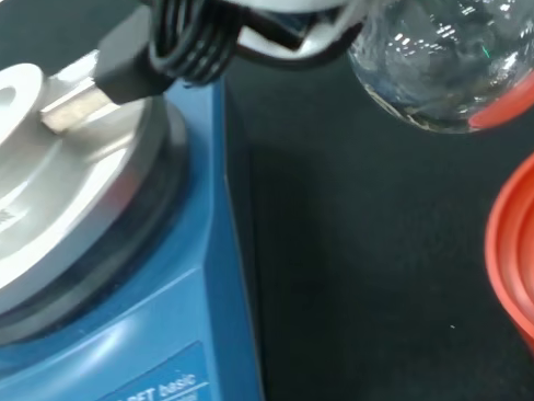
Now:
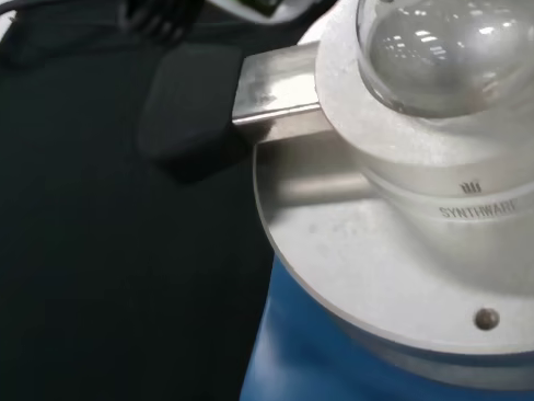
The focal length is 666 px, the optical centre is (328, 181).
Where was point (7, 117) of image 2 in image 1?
out of view
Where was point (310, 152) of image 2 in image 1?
out of view
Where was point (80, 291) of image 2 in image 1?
out of view
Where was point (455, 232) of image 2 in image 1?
out of view
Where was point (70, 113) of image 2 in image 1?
out of view
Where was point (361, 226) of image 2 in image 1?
out of view
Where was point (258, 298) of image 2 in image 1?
out of view
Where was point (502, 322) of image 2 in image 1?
out of view
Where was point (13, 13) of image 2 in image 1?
out of view
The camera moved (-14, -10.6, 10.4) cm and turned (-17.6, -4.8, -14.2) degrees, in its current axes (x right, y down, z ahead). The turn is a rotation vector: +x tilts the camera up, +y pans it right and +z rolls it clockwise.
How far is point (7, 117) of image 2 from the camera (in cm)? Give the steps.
In image 1: out of view, so can't triangulate
Depth ~ 42.6 cm
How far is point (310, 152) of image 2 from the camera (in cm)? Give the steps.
In image 1: out of view, so can't triangulate
Depth ~ 20.4 cm
